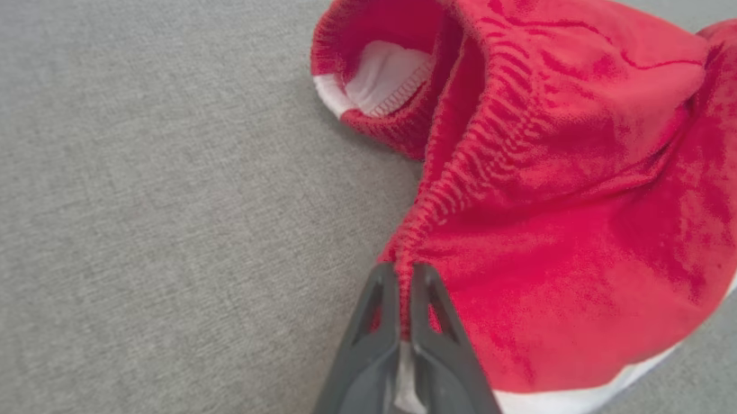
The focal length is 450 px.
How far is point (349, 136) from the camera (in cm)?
17.6
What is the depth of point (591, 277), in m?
0.15
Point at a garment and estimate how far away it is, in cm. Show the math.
Pixel: (603, 198)
Opposite edges: (584, 413), (614, 2)
Size in the image = √((614 − 584)² + (413 − 2)²) = 412 px
Real size ≈ 13.3 cm
Distance from the camera = focal length × real size / size in the image = 450 × 13.3 / 412 = 14.5 cm
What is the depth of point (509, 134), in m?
0.11
